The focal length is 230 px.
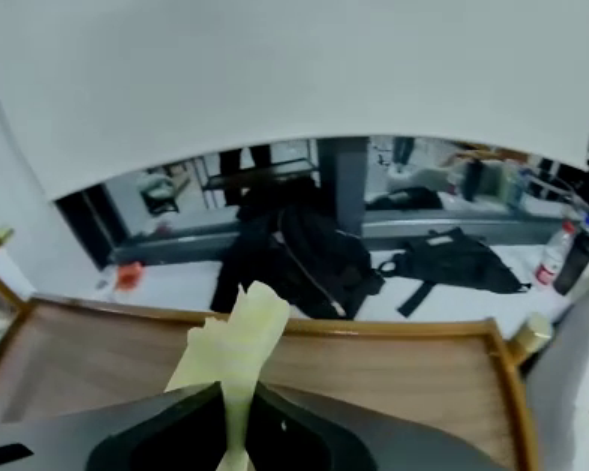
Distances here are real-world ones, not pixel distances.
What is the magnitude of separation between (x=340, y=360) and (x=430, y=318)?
47.9 cm

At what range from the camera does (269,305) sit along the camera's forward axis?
118 millimetres

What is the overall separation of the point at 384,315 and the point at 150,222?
1119 mm

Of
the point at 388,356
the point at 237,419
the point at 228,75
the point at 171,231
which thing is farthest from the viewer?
the point at 171,231

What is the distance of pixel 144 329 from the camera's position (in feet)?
0.634

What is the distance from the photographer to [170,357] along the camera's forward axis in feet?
0.556

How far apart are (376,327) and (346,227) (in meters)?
0.465

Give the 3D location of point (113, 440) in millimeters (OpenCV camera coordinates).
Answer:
(-46, 55, 32)

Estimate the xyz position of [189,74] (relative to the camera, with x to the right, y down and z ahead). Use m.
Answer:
(-0.182, -0.325, 0.375)

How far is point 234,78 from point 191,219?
29.41 inches

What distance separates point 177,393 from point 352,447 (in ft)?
0.235

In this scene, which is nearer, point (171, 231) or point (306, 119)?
point (306, 119)

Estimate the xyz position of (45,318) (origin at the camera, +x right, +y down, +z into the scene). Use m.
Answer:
(-0.370, 0.114, 0.195)

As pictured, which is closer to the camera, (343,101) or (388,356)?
(388,356)

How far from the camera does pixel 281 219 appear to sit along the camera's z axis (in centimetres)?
59.7

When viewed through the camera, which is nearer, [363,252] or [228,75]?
[228,75]

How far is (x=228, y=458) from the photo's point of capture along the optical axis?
0.256 feet

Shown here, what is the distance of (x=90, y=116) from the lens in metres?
0.374

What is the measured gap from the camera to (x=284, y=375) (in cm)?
16.0

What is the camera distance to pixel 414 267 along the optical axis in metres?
0.633

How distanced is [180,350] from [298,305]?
0.380 m

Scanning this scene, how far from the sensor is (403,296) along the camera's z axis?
584 millimetres

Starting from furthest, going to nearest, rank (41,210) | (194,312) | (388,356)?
(41,210), (194,312), (388,356)
